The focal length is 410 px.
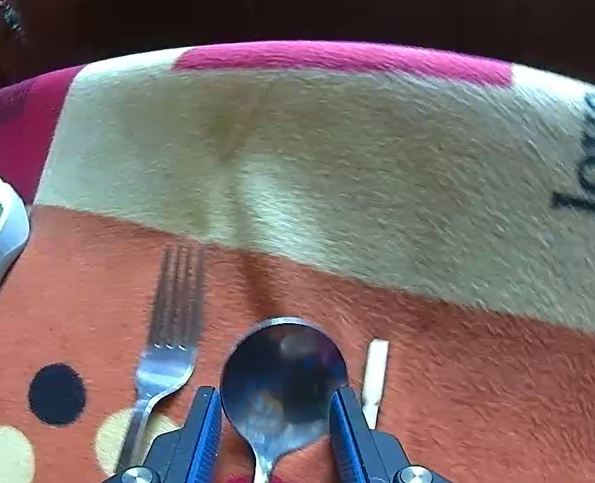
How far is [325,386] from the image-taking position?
124 millimetres

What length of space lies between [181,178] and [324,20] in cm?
79.1

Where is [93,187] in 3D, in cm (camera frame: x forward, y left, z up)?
(21.0, 11.4, 3.4)

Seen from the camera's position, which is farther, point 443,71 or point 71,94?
point 71,94

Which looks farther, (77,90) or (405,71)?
(77,90)

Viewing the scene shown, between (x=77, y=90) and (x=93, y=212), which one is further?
(x=77, y=90)

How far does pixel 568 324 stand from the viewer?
11.3cm

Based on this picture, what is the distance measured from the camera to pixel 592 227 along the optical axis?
0.116 meters

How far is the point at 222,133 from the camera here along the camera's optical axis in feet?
0.597

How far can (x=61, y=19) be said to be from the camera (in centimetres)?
74.2

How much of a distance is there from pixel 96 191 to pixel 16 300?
7.6 cm

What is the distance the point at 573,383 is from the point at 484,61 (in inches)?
4.92

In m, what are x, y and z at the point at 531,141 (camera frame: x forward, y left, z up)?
(0.128, -0.085, 0.039)

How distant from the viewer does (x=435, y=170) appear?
0.464ft

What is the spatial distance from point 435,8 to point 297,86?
70.7 cm

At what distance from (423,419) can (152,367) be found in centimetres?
10.0

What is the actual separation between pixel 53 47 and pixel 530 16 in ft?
3.261

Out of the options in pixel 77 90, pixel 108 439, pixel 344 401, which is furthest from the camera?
pixel 77 90

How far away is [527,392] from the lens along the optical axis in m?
0.110

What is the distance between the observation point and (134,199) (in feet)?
0.644

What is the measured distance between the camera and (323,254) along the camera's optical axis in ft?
0.497

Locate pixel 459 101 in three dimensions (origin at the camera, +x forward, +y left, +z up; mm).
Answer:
(140, -61, 54)

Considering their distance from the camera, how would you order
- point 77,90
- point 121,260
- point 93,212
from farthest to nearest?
point 77,90
point 93,212
point 121,260
